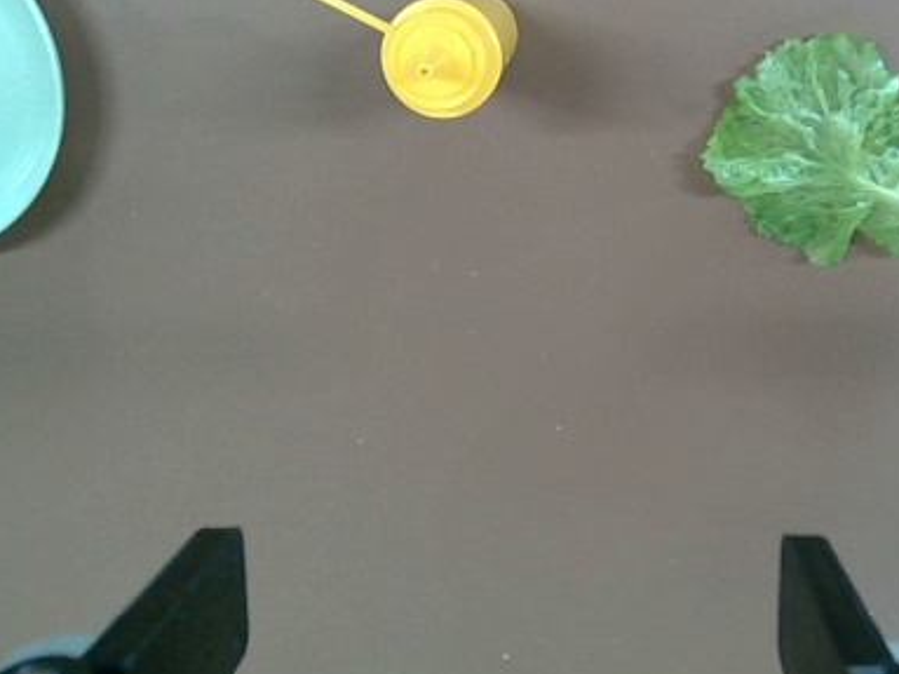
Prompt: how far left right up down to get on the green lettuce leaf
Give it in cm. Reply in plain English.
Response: 13.9 centimeters to the right and 6.8 centimeters up in the gripper frame.

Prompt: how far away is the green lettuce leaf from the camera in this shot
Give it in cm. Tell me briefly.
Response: I'd estimate 48.9 centimeters.

